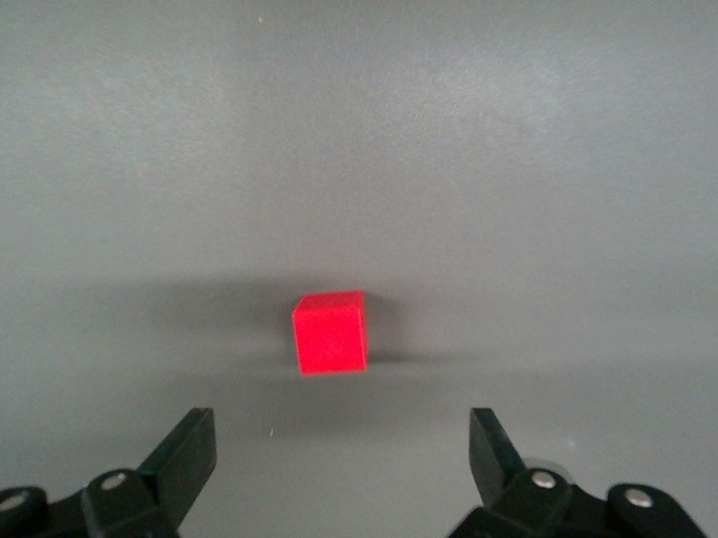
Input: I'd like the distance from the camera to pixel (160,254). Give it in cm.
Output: Estimated at 25.5 centimetres.
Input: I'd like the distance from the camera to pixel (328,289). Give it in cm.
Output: Estimated at 25.7 centimetres.
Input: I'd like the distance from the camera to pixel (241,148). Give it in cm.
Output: Estimated at 24.3 centimetres.
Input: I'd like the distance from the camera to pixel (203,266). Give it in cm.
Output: Estimated at 25.6 centimetres.
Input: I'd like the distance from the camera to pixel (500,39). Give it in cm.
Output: Estimated at 23.1 centimetres.
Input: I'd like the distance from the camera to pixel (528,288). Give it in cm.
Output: Estimated at 25.4 centimetres.
